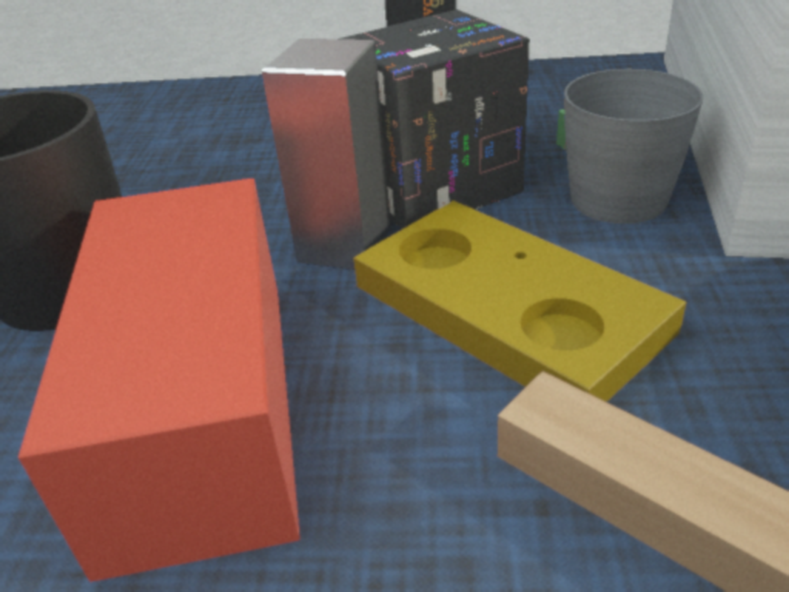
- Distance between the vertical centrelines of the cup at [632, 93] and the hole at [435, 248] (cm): 11.6 centimetres
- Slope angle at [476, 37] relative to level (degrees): 0°
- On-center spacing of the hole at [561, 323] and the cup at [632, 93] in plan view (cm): 12.9 centimetres
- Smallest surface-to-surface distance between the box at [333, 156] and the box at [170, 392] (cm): 2.3 centimetres
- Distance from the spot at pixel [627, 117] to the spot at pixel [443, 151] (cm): 10.7 centimetres
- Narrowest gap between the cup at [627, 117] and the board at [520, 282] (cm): 4.9 centimetres
